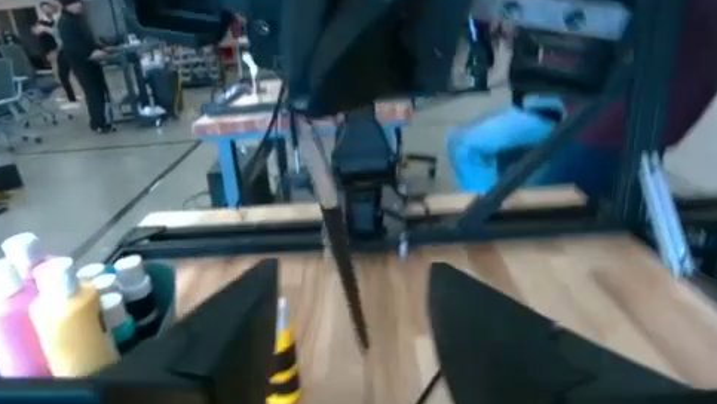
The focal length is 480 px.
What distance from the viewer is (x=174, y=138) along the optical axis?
192.69 inches

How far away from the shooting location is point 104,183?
3.842 metres

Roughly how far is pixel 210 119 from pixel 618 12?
5.443ft

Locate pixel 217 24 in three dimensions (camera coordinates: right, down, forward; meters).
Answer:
(-0.057, -0.071, 0.188)

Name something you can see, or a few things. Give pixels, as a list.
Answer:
- thin dark brush [343,263]

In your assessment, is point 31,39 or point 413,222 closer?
point 413,222

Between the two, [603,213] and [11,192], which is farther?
[11,192]

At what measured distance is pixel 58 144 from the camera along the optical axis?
16.238 feet

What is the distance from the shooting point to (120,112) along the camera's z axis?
17.345ft

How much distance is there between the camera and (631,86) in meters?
0.618

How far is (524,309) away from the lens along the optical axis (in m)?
0.083

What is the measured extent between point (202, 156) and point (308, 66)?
14.522 ft

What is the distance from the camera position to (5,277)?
1.147ft

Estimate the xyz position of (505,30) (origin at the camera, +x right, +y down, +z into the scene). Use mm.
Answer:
(52, -61, 177)

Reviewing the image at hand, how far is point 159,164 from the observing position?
13.952ft

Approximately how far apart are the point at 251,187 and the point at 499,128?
1.035 metres

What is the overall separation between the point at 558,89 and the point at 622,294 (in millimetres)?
457

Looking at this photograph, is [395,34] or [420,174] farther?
[420,174]
